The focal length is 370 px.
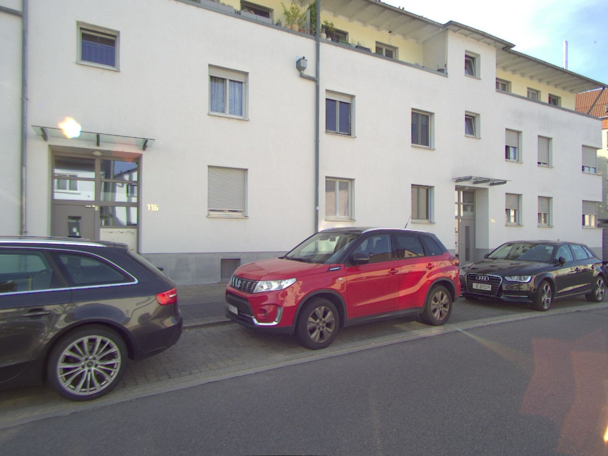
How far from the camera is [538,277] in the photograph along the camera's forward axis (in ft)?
25.9

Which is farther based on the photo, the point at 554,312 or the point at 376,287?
the point at 554,312

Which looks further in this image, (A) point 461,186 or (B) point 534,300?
(A) point 461,186

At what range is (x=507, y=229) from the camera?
16923 mm

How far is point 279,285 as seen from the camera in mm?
4767

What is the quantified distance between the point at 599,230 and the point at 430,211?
15.0 metres

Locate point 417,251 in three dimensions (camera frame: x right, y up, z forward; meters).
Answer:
(1.88, -0.37, 6.30)

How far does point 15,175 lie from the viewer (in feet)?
26.7

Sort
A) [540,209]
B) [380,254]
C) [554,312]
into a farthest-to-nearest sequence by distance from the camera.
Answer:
1. [540,209]
2. [554,312]
3. [380,254]

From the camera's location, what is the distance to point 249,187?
1094 cm

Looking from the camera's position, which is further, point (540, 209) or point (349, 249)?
point (540, 209)

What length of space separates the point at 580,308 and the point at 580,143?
16436 millimetres

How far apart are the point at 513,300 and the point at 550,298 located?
1.17 m

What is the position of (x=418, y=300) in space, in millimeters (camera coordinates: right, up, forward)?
(1860, -1131, 6146)

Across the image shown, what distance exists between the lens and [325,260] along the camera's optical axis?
203 inches

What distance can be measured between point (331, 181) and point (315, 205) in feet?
3.66

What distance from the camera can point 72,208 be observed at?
9.21 meters

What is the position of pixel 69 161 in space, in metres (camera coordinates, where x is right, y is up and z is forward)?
(-7.31, 1.98, 11.39)

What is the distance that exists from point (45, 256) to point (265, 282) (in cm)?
249

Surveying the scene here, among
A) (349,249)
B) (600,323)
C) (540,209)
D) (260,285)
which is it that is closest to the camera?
(260,285)

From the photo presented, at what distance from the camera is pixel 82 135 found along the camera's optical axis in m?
8.77

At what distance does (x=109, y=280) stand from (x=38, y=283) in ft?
3.18

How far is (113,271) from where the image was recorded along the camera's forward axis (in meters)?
3.76
